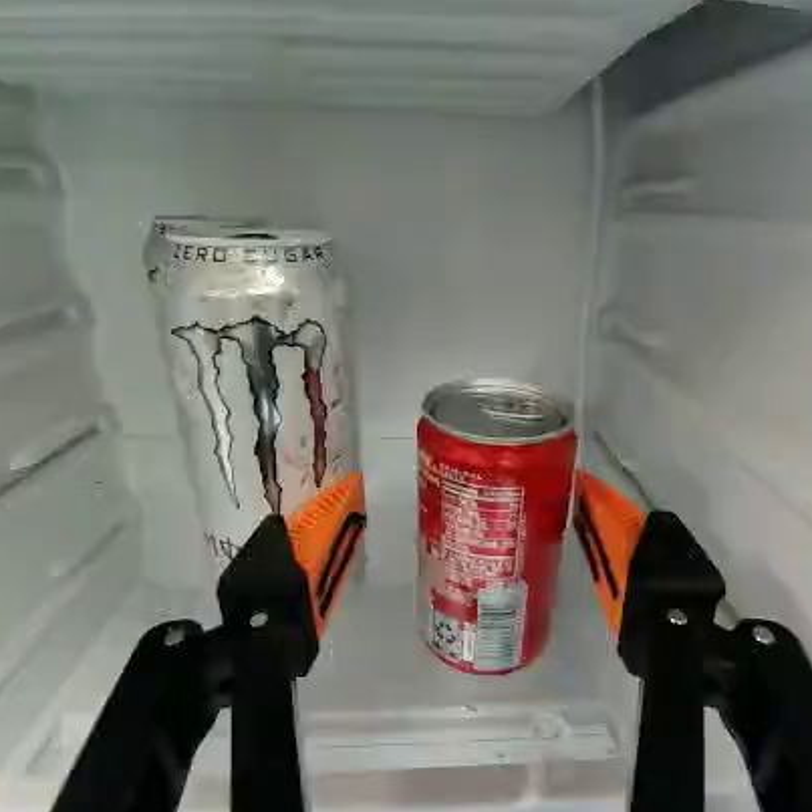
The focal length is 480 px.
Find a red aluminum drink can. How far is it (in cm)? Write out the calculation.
Position in the image: (496, 438)
Opposite edges: (420, 526), (563, 526)
Span in the image = 563 - 420 = 143 px
Physical span ≈ 4.9 cm
Distance from the camera = focal length · physical span / span in the image = 480 · 4.9 / 143 = 16.4 cm
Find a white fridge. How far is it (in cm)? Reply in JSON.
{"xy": [796, 277], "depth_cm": 17.7}
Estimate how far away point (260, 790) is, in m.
0.085
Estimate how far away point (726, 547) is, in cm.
21.8
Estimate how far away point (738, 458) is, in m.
0.210
